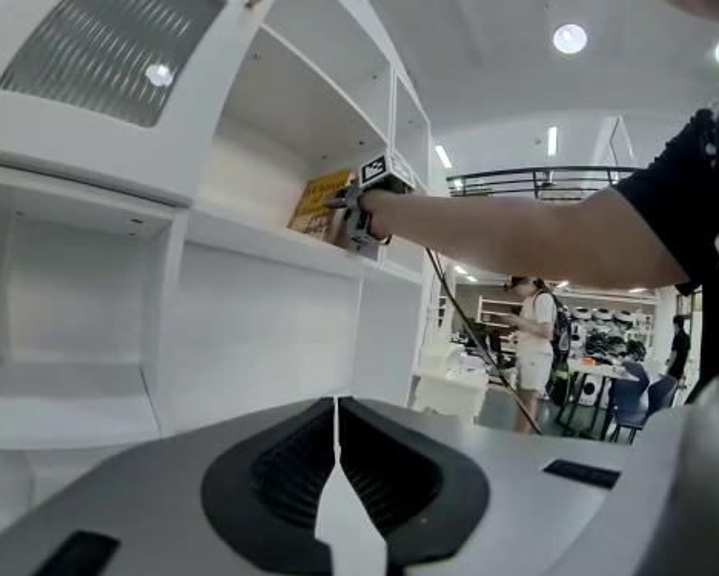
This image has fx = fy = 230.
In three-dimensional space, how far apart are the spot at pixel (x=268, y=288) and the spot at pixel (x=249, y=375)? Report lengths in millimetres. ~231 millimeters
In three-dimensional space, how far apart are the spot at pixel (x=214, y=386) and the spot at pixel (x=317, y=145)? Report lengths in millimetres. ~664 millimeters
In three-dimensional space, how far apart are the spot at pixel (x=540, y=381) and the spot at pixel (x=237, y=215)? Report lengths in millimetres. ~2206 millimeters
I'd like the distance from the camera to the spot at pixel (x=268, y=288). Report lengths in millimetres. ~566 millimeters
